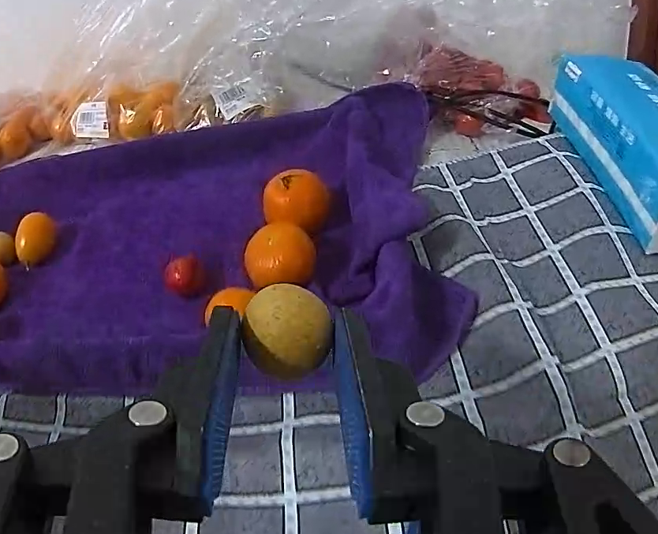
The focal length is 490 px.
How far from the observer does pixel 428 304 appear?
253mm

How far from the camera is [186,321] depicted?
26.9cm

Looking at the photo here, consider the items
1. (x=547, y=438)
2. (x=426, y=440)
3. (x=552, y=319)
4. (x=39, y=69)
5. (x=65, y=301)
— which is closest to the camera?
(x=426, y=440)

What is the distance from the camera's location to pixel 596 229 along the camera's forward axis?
0.868 feet

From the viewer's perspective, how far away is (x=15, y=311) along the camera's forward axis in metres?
0.284

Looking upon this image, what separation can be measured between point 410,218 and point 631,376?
0.471ft

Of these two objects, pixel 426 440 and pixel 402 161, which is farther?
pixel 402 161

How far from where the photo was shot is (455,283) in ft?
0.871

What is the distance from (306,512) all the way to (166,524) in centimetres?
6.2

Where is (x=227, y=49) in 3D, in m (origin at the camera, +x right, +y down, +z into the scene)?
(-0.086, -0.186, 0.380)

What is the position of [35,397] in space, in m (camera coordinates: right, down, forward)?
(-0.165, 0.081, 0.237)

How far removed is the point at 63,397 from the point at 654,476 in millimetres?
301

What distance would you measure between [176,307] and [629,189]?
0.943ft

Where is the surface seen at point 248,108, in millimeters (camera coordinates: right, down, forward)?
(-70, -138, 406)

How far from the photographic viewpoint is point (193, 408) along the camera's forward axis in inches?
3.26

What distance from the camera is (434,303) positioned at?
25.6cm

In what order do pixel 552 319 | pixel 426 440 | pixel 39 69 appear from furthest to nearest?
pixel 39 69 → pixel 552 319 → pixel 426 440

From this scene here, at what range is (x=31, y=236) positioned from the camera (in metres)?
0.306

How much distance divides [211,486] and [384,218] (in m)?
0.202

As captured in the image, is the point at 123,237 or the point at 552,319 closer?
the point at 552,319

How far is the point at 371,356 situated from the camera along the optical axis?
0.329 feet

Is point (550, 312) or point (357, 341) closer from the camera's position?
point (357, 341)

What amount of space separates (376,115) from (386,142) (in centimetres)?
2.7
